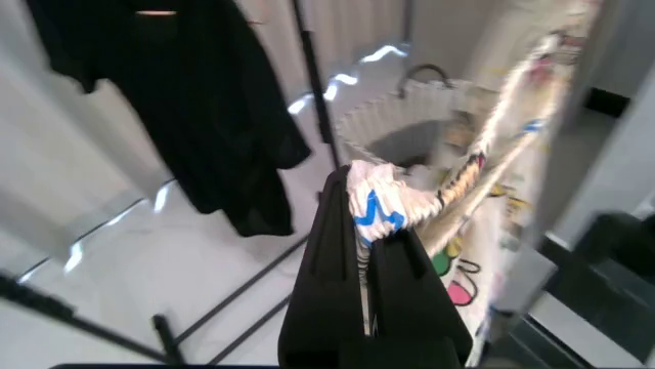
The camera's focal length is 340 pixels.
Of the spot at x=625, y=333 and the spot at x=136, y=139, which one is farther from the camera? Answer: That's the spot at x=136, y=139.
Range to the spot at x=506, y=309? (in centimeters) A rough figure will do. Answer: The depth is 96 cm.
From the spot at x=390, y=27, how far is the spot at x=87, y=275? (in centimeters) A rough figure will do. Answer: The distance is about 193 cm.
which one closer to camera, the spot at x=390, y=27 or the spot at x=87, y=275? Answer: The spot at x=87, y=275 is in front.
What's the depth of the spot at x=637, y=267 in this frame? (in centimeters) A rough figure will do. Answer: About 52 cm.
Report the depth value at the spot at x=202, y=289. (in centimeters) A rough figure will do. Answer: Estimated at 118 cm.
